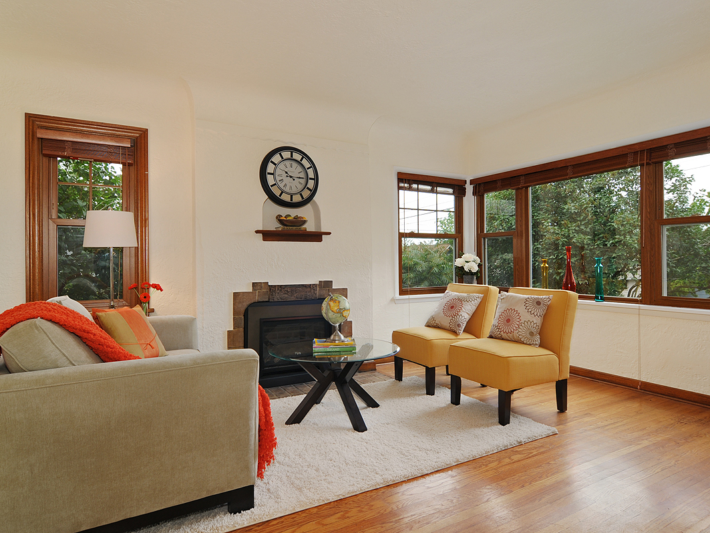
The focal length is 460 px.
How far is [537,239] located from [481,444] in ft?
9.44

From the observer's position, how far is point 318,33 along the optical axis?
297cm

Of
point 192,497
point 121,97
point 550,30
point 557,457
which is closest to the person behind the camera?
point 192,497

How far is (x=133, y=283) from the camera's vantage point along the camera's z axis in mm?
3763

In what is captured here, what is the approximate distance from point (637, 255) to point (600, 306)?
1.77 feet

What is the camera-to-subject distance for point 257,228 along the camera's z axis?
159 inches

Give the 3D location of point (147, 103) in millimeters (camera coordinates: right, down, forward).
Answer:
(-1700, -1333, 3770)

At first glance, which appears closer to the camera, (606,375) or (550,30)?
(550,30)

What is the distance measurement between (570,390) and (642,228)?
1490 millimetres

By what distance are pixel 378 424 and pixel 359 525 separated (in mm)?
1076

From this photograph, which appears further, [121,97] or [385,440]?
[121,97]

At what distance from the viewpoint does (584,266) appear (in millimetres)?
4386

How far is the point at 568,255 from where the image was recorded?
4.40 metres

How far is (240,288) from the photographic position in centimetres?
395

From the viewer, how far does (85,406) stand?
157 centimetres

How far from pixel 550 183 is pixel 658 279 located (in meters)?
1.43

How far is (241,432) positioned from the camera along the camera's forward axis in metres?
1.84

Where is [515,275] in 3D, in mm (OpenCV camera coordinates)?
(1784, 96, 5033)

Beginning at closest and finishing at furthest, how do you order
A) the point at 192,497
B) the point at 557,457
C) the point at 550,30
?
the point at 192,497, the point at 557,457, the point at 550,30

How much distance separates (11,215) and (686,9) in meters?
4.60

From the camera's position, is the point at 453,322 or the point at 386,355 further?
the point at 453,322

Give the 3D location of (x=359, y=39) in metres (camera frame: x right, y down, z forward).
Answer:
(0.03, -1.51, 3.04)

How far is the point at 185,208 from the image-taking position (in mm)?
3876
